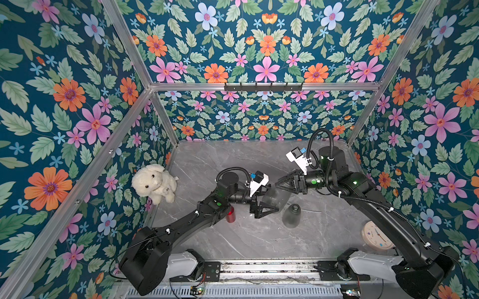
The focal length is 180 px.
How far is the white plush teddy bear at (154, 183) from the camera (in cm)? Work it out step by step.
Opposite edges: (135, 170), (174, 196)
Actual size ≈ 22.4 cm
Size in the image = √((174 - 135)² + (196 - 170)²) = 47 px
Distance = focal length × actual size / size in the image = 180 × 22.4 / 47 = 85.8 cm
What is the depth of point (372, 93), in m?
0.989
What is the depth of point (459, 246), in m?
0.615
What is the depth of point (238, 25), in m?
0.749
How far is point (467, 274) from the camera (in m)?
0.593
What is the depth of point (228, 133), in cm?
121.3
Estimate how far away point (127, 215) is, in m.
0.820
